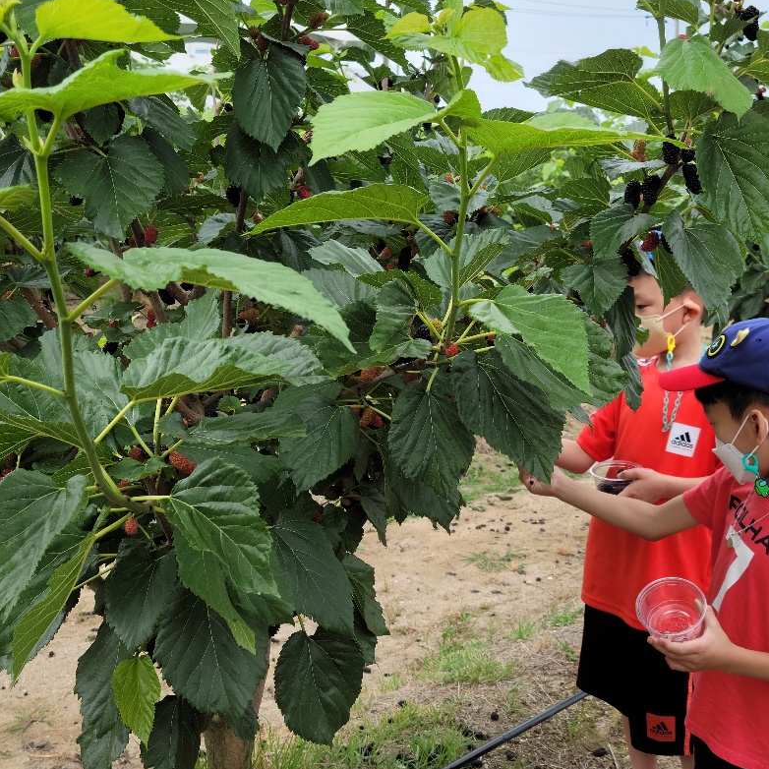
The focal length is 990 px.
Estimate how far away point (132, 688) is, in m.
0.90
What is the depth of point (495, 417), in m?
0.90
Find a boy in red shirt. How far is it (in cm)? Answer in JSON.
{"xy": [642, 561], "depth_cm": 176.9}
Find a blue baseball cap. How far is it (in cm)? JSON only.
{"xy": [760, 362], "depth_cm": 135.3}
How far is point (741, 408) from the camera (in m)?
1.39
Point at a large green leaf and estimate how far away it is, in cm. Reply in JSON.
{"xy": [217, 276], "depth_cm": 65.2}
